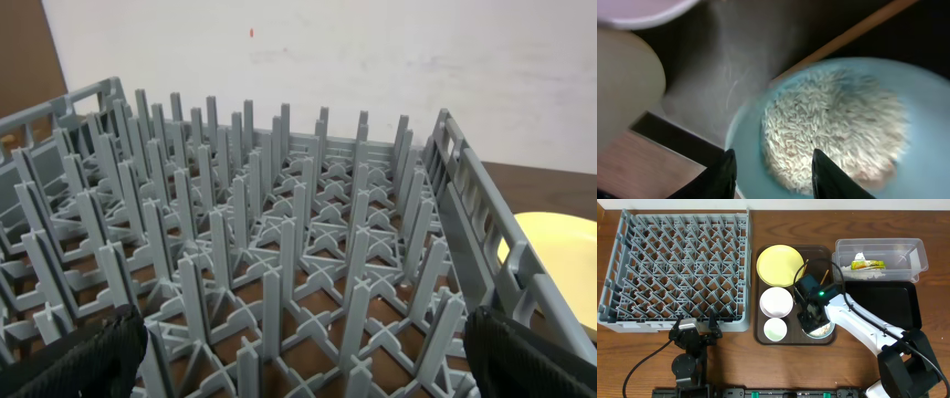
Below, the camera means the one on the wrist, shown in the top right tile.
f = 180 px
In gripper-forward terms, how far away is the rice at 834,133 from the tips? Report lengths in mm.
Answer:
Roughly 32 mm ahead of the tips.
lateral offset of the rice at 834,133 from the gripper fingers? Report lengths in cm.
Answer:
Around 4.3 cm right.
